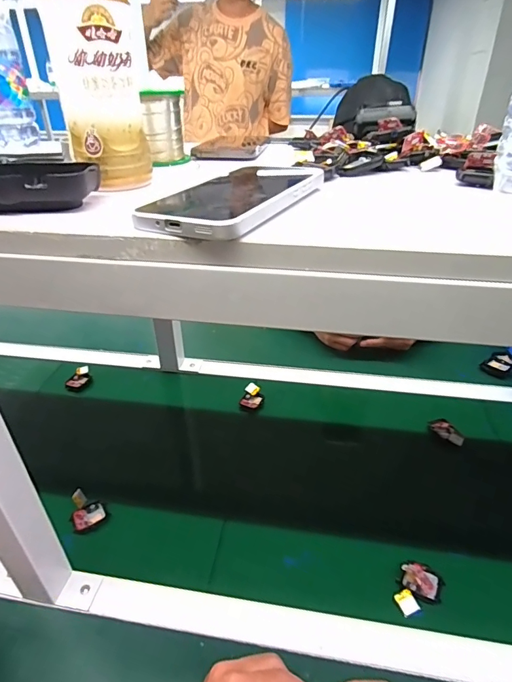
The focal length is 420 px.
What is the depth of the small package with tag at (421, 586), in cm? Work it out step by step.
Edges: (410, 561), (410, 617)
Physical size: about 6.3 cm
Size in pixels = 617 - 561 = 56 px
Distance from the camera = focal length * physical size / size in pixels = 420 * 6.3 / 56 = 47.2 cm
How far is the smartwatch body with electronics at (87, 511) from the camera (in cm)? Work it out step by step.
Edges: (80, 488), (80, 534)
Physical size: about 6.1 cm
Size in pixels = 534 - 488 = 46 px
Distance from the camera = focal length * physical size / size in pixels = 420 * 6.1 / 46 = 55.7 cm
